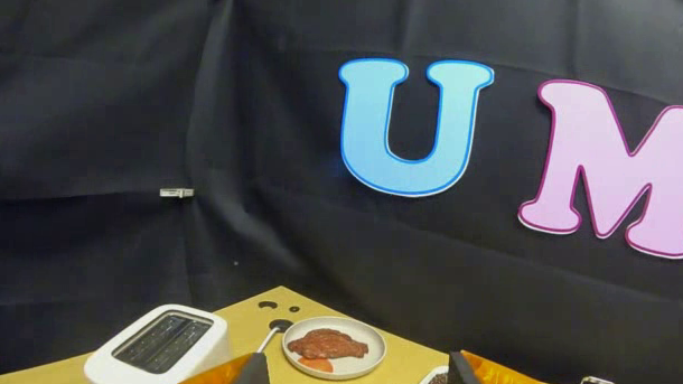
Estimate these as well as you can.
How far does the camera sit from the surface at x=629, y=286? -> Depth: 481 mm.
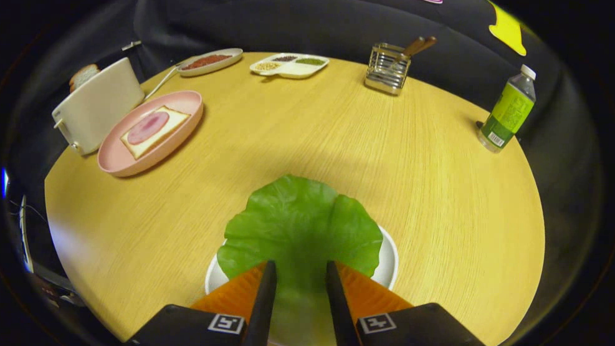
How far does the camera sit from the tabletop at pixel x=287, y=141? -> Depth: 252 mm.
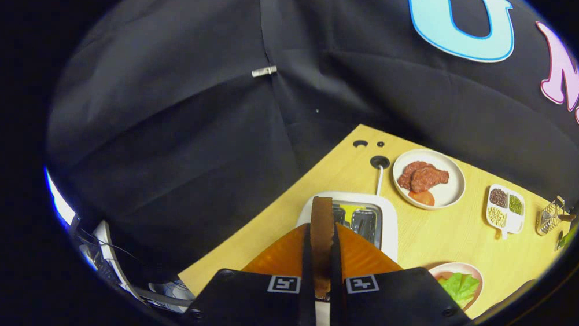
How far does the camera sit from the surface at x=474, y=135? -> Depth: 345 mm.
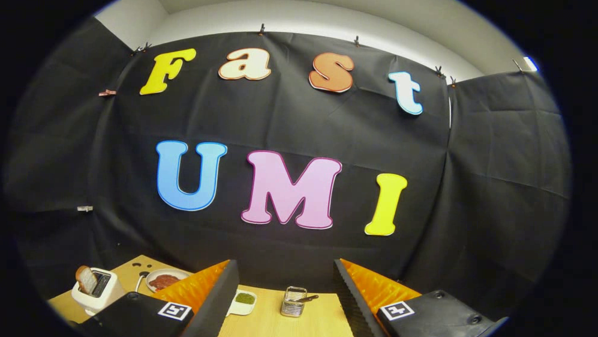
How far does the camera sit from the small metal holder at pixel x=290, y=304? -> Depth: 491 mm.
